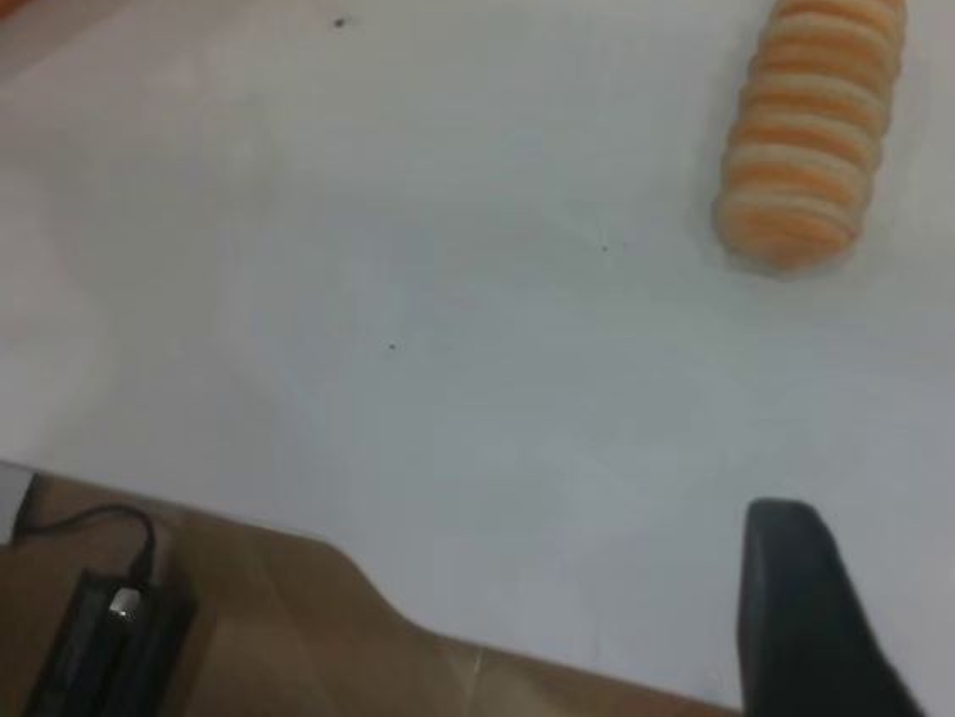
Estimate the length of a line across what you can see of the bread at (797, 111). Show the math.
Real span ≈ 6.4 cm
Endpoints: (739, 97), (887, 135)
Span in pixels = sqrt((887 - 739)^2 + (135 - 97)^2) = 153 px
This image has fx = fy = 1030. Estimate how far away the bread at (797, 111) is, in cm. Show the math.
Distance from the camera = focal length * real span / span in pixels = 1030 * 6.4 / 153 = 43.1 cm
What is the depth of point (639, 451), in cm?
42.4
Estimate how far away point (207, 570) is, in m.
1.246
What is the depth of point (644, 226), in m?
0.458
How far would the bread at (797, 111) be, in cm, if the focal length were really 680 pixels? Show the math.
Distance from the camera = focal length * real span / span in pixels = 680 * 6.4 / 153 = 28.4 cm
